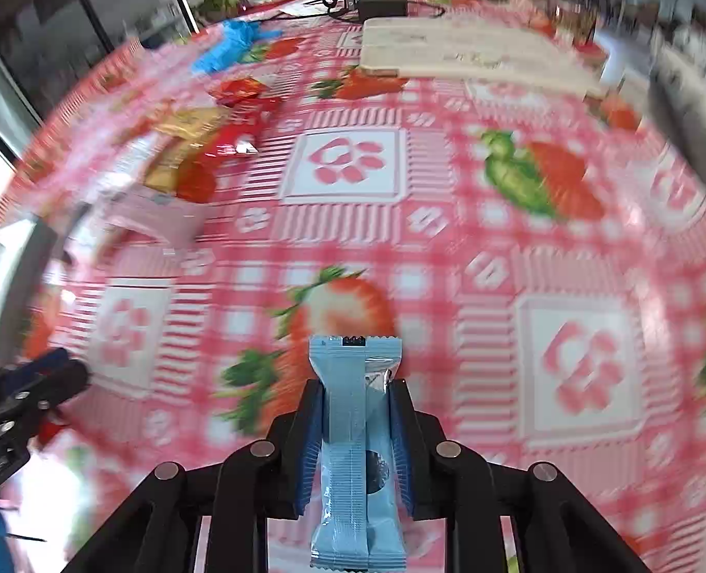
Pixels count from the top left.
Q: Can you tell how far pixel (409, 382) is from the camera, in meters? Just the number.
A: 0.128
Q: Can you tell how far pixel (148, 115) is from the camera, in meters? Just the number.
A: 0.286
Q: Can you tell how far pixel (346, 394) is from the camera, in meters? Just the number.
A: 0.111
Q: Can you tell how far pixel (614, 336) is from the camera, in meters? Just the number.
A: 0.120
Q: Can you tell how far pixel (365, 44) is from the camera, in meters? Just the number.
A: 0.263
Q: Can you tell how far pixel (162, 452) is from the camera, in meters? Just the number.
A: 0.123
